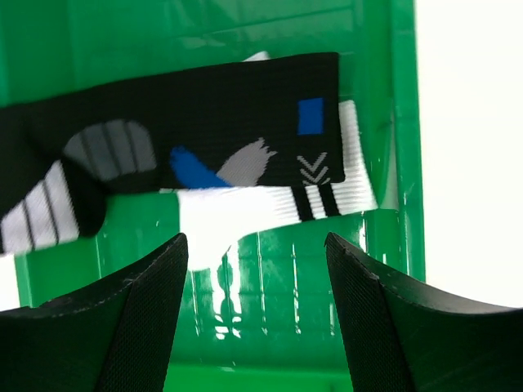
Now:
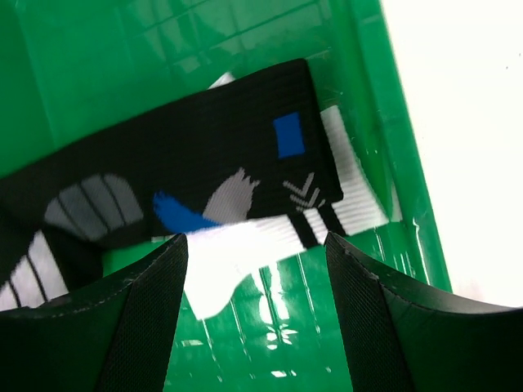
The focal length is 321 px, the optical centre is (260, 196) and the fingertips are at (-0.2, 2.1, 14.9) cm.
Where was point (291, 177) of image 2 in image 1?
[306, 153]
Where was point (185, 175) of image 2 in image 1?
[208, 135]
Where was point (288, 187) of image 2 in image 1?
[301, 161]
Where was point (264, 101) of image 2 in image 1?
[295, 82]
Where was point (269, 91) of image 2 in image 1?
[301, 75]
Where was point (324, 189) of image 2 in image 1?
[332, 169]
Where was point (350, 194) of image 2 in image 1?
[350, 179]
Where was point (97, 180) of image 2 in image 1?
[119, 125]
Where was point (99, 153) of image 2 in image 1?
[128, 99]
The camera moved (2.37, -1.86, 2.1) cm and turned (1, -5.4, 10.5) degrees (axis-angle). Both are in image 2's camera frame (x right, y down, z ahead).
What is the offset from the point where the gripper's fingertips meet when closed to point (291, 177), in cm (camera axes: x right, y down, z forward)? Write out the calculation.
In image 1: (306, 153)
Lens distortion: small
With the camera's turn undone = (306, 153) rotated by (-1, 5.4, -10.5) degrees = (329, 147)
Parallax in x = 329 - 291 = 38 px
Pixels from centre = 329 - 260 = 69 px
Depth = (focal length * move right - pixels from centre * move ahead) / parallax = (321 * 2.37 - 69 * 2.1) / 38 = (760.77 - 144.9) / 38 = 615.87 / 38 = 16.2 cm
Right of the camera = (x - centre x) * depth / focal length = (291 - 260) * 16.2 / 321 = 1.6 cm
Down from the camera = (y - centre y) * depth / focal length = (177 - 196) * 16.2 / 321 = -1.0 cm
From the fingertips = (right, down, depth) - fingertips = (1.6, -1.0, 16.2) - (-0.2, 2.1, 14.9) = (1.8, -3.1, 1.3) cm
If I closed now, would that point be between the fingertips? no
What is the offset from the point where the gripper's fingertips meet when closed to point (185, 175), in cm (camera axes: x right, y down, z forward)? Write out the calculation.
In image 1: (208, 135)
Lens distortion: small
With the camera's turn undone = (208, 135) rotated by (-1, 5.4, -10.5) degrees = (229, 149)
Parallax in x = 229 - 185 = 44 px
Pixels from centre = 229 - 260 = -31 px
Depth = (focal length * move right - pixels from centre * move ahead) / parallax = (321 * 2.37 - (-31) * 2.1) / 44 = (760.77 - (-65.1)) / 44 = 825.87 / 44 = 18.8 cm
Right of the camera = (x - centre x) * depth / focal length = (185 - 260) * 18.8 / 321 = -4.4 cm
Down from the camera = (y - centre y) * depth / focal length = (175 - 196) * 18.8 / 321 = -1.2 cm
From the fingertips = (right, down, depth) - fingertips = (-4.4, -1.2, 18.8) - (-0.2, 2.1, 14.9) = (-4.2, -3.3, 3.9) cm
If I closed now, would that point be between the fingertips? no
